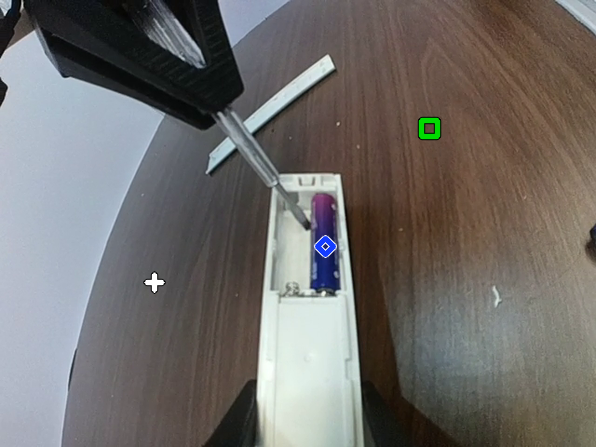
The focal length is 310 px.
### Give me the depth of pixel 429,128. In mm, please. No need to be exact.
Looks like 132 mm.

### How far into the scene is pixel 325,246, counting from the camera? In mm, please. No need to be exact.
109 mm.

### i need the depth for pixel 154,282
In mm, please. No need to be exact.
Maybe 269 mm.

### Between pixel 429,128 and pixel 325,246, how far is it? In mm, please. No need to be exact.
It comes to 76 mm.

